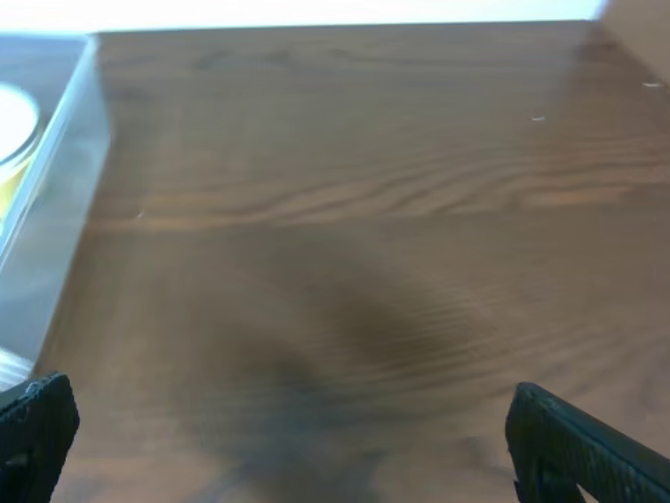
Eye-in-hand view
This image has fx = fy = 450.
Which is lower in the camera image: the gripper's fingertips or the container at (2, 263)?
the gripper's fingertips
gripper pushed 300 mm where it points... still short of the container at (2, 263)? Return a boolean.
false
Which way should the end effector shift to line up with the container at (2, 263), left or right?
left
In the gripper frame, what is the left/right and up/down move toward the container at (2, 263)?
left 154 mm and down 37 mm
